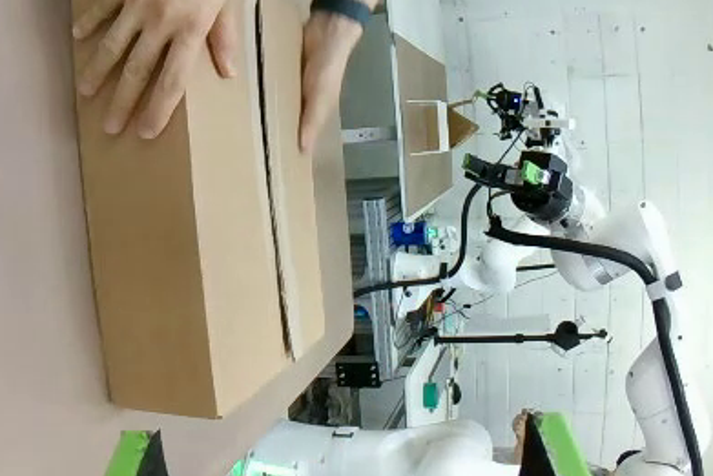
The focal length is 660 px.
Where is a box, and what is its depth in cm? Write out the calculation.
Pixel: (205, 243)
Edge pixels: (190, 77), (215, 416)
Apparent size = sqrt((215 - 190)^2 + (416 - 77)^2) = 340 px
Real size ≈ 25.5 cm
Depth = focal length * real size / apparent size = 660 * 25.5 / 340 = 49.5 cm
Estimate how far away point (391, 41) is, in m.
1.99
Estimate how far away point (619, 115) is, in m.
3.03
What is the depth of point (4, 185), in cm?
41.9
